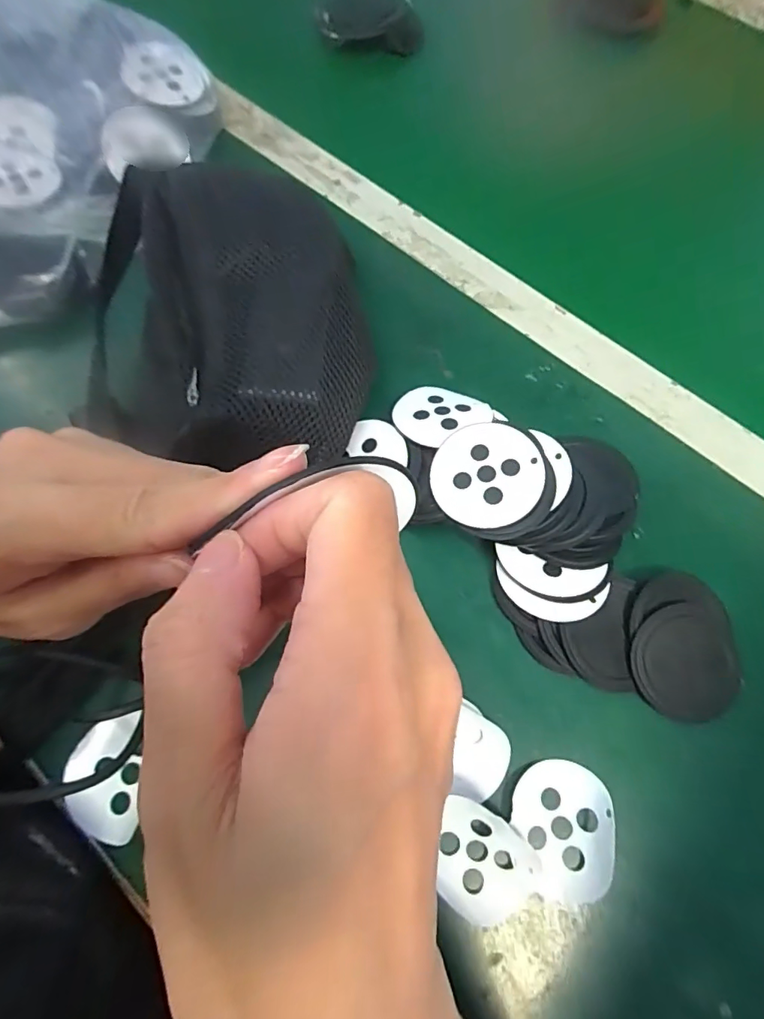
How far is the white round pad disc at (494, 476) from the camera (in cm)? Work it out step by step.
Edges: (429, 476), (545, 476)
Actual span ≈ 6.6 cm
Apparent span = 545 - 429 = 116 px
Focal length ≈ 500 px
Depth = focal length * actual span / apparent span = 500 * 6.6 / 116 = 28.4 cm
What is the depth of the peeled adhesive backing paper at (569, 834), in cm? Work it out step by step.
Edges: (569, 761), (570, 909)
Actual span ≈ 7.4 cm
Apparent span = sqrt((570 - 569)^2 + (909 - 761)^2) = 148 px
Depth = focal length * actual span / apparent span = 500 * 7.4 / 148 = 25.0 cm
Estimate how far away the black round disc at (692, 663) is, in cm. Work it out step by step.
Edges: (685, 602), (685, 724)
Actual span ≈ 6.6 cm
Apparent span = 724 - 602 = 122 px
Depth = focal length * actual span / apparent span = 500 * 6.6 / 122 = 27.0 cm
